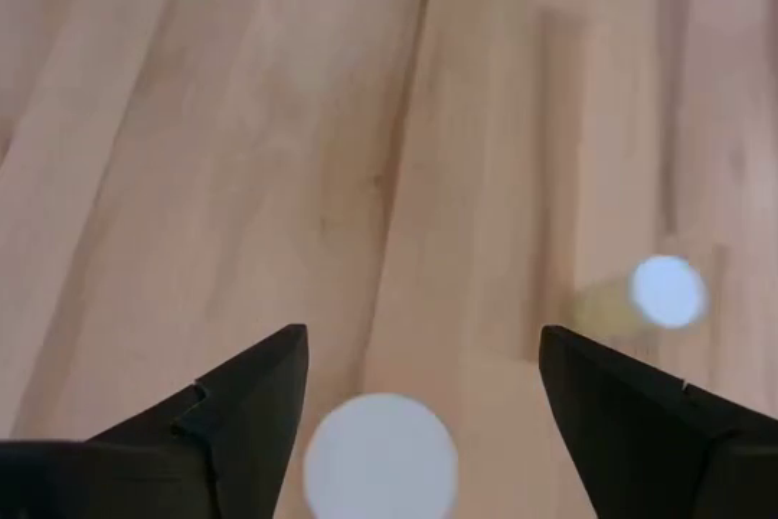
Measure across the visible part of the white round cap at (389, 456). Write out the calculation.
Physical span ≈ 4.6 cm
Endpoints: (306, 456), (455, 456)
Apparent span = 455 − 306 = 149 px
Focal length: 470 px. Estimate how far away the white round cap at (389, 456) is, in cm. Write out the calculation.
Distance from the camera = focal length × physical span / apparent span = 470 × 4.6 / 149 = 14.5 cm
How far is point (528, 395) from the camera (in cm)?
21.6
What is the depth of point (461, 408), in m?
0.21
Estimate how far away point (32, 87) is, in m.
0.24
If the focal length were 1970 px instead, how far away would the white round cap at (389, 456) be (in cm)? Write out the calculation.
Distance from the camera = focal length × physical span / apparent span = 1970 × 4.6 / 149 = 60.8 cm
